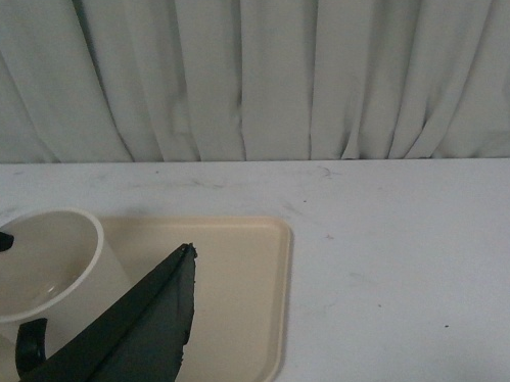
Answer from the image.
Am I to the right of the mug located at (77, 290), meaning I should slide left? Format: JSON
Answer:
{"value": true}
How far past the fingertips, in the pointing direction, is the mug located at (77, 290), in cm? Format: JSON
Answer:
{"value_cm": 13.0}
